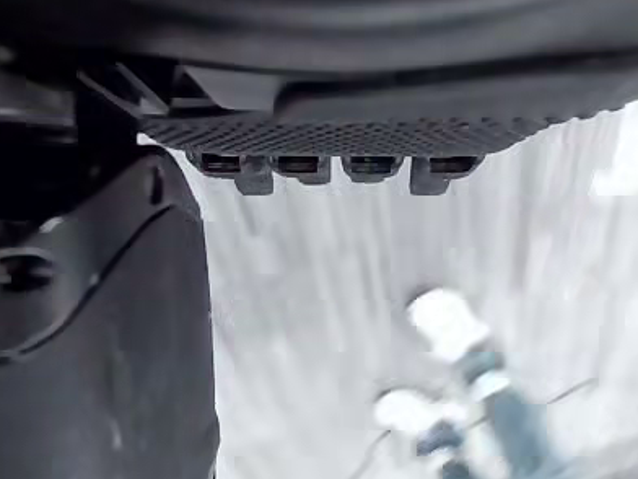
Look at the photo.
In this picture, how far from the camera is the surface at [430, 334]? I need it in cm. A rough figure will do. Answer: About 107 centimetres
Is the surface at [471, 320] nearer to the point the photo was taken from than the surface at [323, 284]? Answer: No
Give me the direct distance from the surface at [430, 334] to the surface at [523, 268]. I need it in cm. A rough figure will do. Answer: About 24 centimetres
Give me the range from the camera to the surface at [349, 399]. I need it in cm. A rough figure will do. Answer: About 112 centimetres
